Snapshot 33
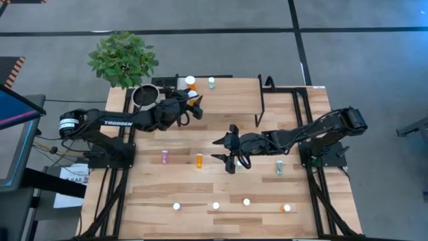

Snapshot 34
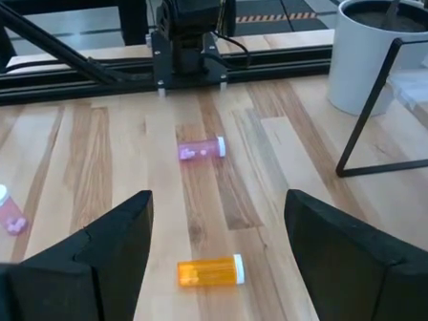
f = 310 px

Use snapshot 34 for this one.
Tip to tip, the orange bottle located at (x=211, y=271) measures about 64 millimeters.
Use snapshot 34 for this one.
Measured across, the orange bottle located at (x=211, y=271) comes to 25 millimeters.
